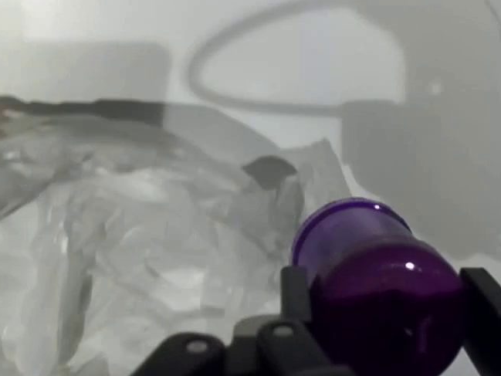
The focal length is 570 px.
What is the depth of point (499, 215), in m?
0.35
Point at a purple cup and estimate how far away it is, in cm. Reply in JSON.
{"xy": [388, 296], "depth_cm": 14.7}
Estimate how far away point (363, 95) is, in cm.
30.5
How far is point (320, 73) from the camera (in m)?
0.30
